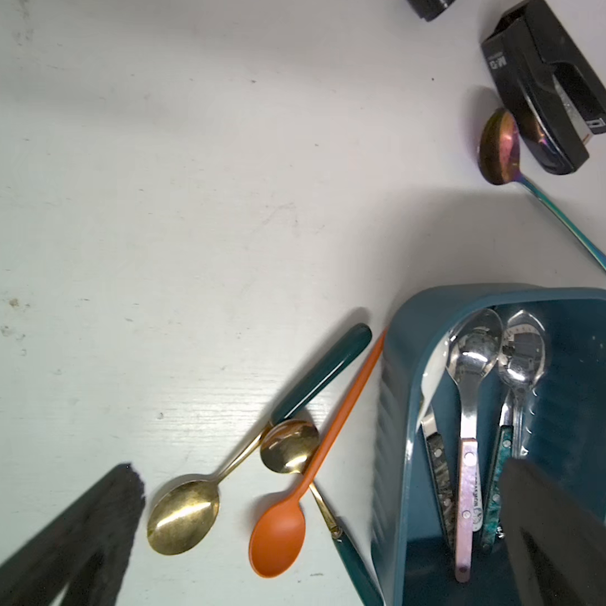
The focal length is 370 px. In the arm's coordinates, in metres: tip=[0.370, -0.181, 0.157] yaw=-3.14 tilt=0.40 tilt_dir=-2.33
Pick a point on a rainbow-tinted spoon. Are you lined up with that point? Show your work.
Rainbow-tinted spoon: at (498, 146)
Spot straight below the gripper: (259, 313)
Offset right in the image ≈ 0.154 m
Offset up in the image ≈ 0.097 m
Image right, in the arm's axes = (cos(yaw), sin(yaw)) = (cos(-3.14), sin(-3.14)) = (-1.000, -0.002)
Image up, in the arm's axes = (-sin(yaw), cos(yaw)) = (0.002, -1.000)
Move = offset right × image right + offset up × image up = 0.154 × (-1.000, -0.002) + 0.097 × (0.002, -1.000) = (-0.154, -0.097) m
Target = tip + move = (0.370, -0.181) + (-0.154, -0.097) = (0.216, -0.278) m
Length of the move = √((-0.154)² + (-0.097)²) = 0.182 m
Lined up (within 0.02 m)? 0.182 ≥ 0.02, so no
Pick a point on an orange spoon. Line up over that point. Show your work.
Orange spoon: at (276, 540)
Spot straight below the gripper: (259, 313)
Offset right in the image ≈ 0.006 m
Offset up in the image ≈ -0.152 m
Image right, in the arm's axes = (cos(yaw), sin(yaw)) = (cos(-3.14), sin(-3.14)) = (-1.000, -0.002)
Image up, in the arm's axes = (-sin(yaw), cos(yaw)) = (0.002, -1.000)
Move = offset right × image right + offset up × image up = 0.006 × (-1.000, -0.002) + (-0.152) × (0.002, -1.000) = (-0.006, 0.152) m
Target = tip + move = (0.370, -0.181) + (-0.006, 0.152) = (0.364, -0.029) m
Length of the move = √((-0.006)² + 0.152²) = 0.152 m
Lined up already (within 0.02 m)? 0.152 ≥ 0.02, so no
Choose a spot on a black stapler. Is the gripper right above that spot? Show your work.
Black stapler: at (554, 94)
Spot straight below the gripper: (259, 313)
Offset right in the image ≈ 0.179 m
Offset up in the image ≈ 0.125 m
Image right, in the arm's axes = (cos(yaw), sin(yaw)) = (cos(-3.14), sin(-3.14)) = (-1.000, -0.002)
Image up, in the arm's axes = (-sin(yaw), cos(yaw)) = (0.002, -1.000)
Move = offset right × image right + offset up × image up = 0.179 × (-1.000, -0.002) + 0.125 × (0.002, -1.000) = (-0.179, -0.125) m
Target = tip + move = (0.370, -0.181) + (-0.179, -0.125) = (0.191, -0.306) m
Length of the move = √((-0.179)² + (-0.125)²) = 0.218 m
Lined up (within 0.02 m)? 0.218 ≥ 0.02, so no
